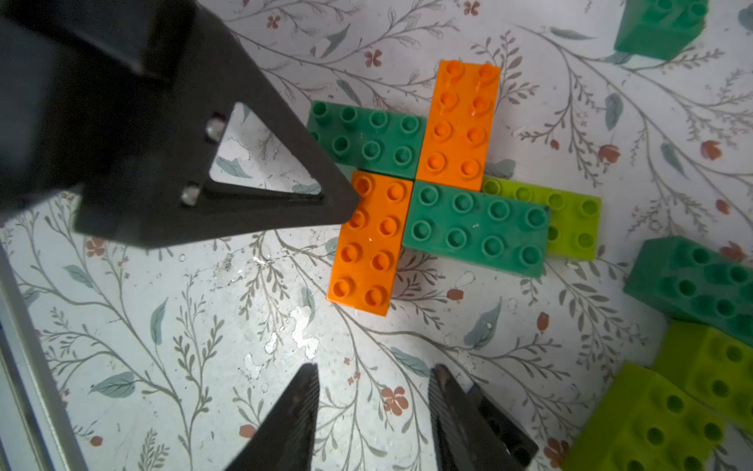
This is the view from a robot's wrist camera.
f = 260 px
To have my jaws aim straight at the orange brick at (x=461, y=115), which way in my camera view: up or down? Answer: up
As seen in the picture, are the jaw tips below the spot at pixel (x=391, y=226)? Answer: yes
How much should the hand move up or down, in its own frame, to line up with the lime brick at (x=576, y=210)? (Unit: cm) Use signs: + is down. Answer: -3.4
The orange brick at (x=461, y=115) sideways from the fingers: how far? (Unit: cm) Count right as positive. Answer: 4.6
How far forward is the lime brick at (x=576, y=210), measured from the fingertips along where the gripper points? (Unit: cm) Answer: 6.9
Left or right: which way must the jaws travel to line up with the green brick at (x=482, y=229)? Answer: right
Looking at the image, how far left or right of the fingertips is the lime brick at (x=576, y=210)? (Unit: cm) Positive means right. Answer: 10.8
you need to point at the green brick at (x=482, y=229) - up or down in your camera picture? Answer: up
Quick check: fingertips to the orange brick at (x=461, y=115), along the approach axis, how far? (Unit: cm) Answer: 9.0
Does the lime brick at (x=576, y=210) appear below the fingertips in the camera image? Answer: no
